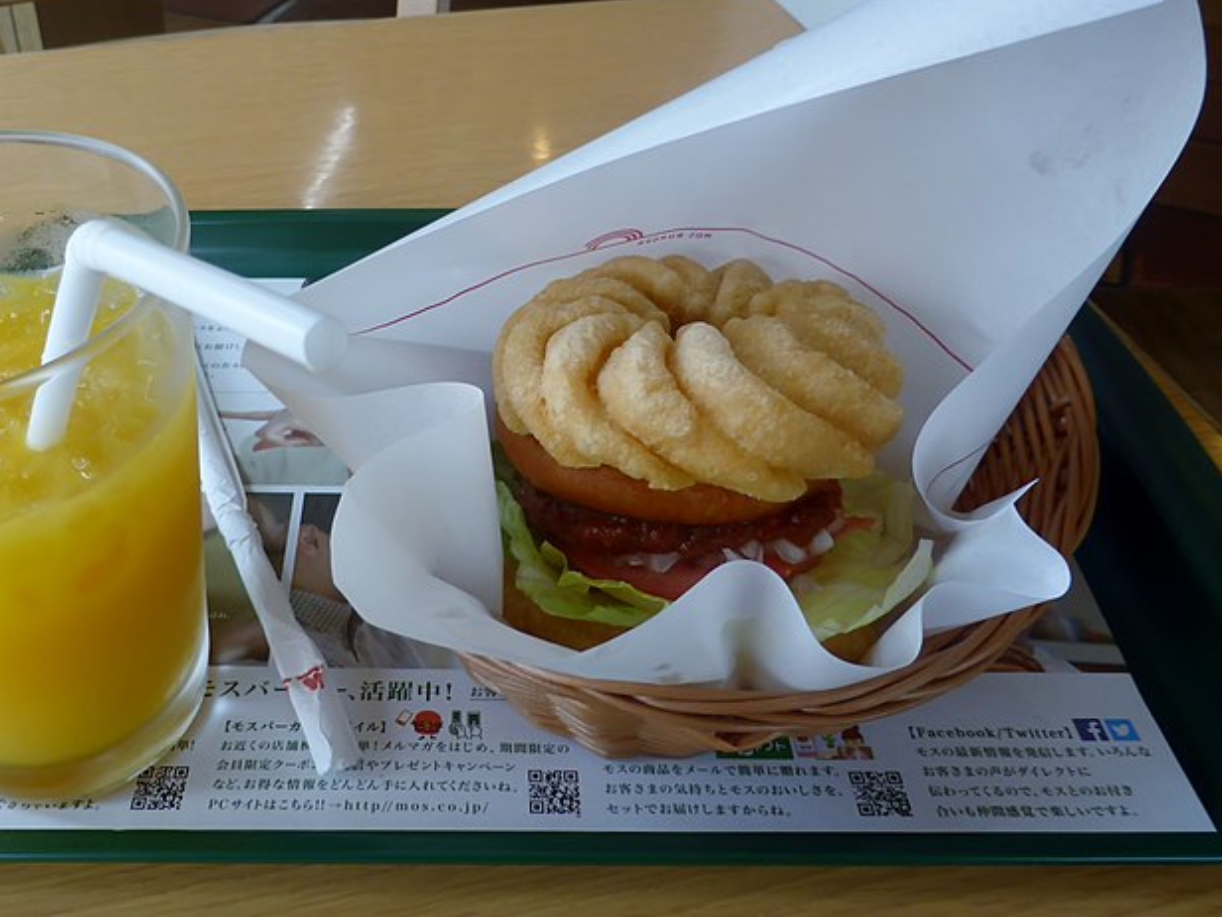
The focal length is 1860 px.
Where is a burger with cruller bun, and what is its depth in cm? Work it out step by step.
Location: (699, 451)
Endpoints: (496, 419), (909, 491)
Size in the image = √((909 − 496)² + (491 − 419)²) = 419 px
Actual size ≈ 8.9 cm
Depth = focal length × actual size ÷ size in the image = 1860 × 8.9 ÷ 419 = 39.5 cm
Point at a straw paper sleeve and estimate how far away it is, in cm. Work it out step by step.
Location: (272, 598)
Endpoints: (197, 376), (336, 769)
Size in the image = √((336 − 197)² + (769 − 376)²) = 417 px
Actual size ≈ 8.7 cm
Depth = focal length × actual size ÷ size in the image = 1860 × 8.7 ÷ 417 = 38.8 cm
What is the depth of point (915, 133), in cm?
43.1
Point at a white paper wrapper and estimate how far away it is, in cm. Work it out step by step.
Location: (796, 185)
Endpoints: (336, 574), (1193, 10)
Size in the image = √((1193 − 336)² + (574 − 10)²) = 1026 px
Actual size ≈ 22.5 cm
Depth = focal length × actual size ÷ size in the image = 1860 × 22.5 ÷ 1026 = 40.8 cm
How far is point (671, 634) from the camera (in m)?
0.344
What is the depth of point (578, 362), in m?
0.384
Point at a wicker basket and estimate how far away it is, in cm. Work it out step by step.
Location: (939, 665)
Endpoints: (594, 749), (1094, 475)
Size in the image = √((1094 − 594)² + (749 − 475)²) = 570 px
Actual size ≈ 11.0 cm
Depth = focal length × actual size ÷ size in the image = 1860 × 11.0 ÷ 570 = 35.9 cm
